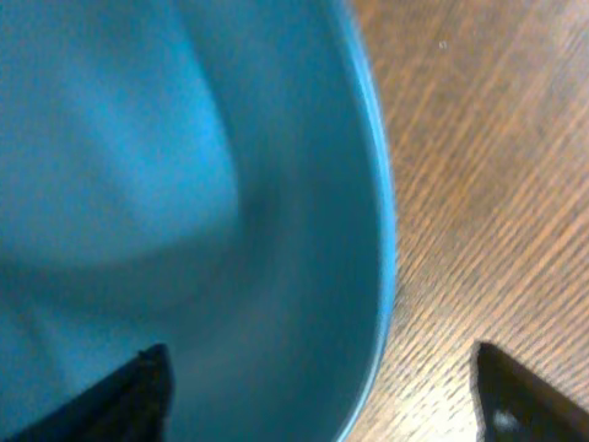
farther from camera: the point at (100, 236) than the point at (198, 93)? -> yep
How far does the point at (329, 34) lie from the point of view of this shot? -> Roughly 8.7 centimeters.
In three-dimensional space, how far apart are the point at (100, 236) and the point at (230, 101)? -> Roughly 6.4 centimeters.
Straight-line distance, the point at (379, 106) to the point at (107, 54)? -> Straight line: 6.8 centimeters.
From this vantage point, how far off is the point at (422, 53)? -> Somewhere near 8.7 centimeters.
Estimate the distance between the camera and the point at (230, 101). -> Depth: 9.8 centimeters.
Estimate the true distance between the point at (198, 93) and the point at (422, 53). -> ~5.4 centimeters
